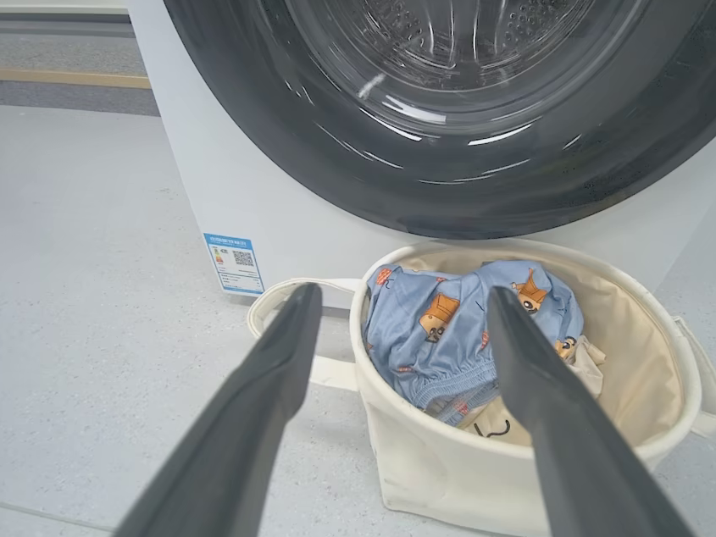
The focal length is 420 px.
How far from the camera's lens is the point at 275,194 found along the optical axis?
518 millimetres

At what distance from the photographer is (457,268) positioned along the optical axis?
48.0 cm

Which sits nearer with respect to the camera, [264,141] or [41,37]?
[264,141]

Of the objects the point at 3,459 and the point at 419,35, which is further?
the point at 3,459

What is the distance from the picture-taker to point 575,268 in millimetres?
442

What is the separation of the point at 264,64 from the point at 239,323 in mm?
405

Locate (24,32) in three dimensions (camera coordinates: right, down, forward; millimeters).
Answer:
(-1086, -772, 1420)

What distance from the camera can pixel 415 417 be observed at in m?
0.31

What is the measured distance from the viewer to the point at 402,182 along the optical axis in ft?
1.40

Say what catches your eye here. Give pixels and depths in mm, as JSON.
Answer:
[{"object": "white front-loading washing machine", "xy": [216, 185], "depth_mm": 534}, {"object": "small blue label", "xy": [233, 264], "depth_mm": 635}, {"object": "large round washing machine door", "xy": [285, 126], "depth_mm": 418}]

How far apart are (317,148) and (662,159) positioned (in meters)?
0.33

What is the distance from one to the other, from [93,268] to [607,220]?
825 mm

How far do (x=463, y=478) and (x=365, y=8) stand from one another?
441 mm

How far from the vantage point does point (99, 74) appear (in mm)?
1209

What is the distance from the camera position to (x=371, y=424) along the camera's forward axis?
1.226 ft

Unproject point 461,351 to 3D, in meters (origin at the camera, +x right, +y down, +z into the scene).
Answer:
(0.093, 0.075, 0.365)

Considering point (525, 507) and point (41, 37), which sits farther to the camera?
point (41, 37)

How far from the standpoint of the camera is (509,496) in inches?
13.90
